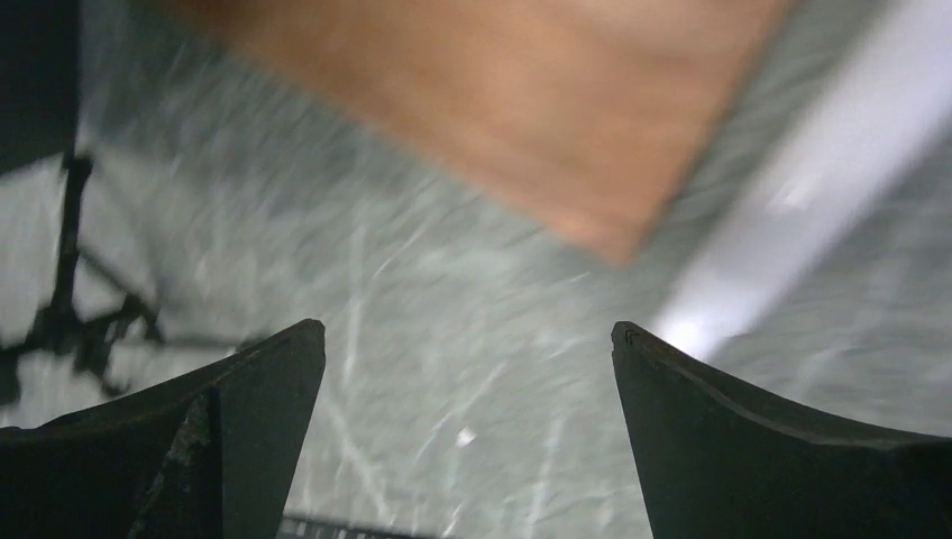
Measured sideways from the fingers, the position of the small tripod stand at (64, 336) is 24.8cm left.
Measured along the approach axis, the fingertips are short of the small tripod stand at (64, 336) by 7.2cm.
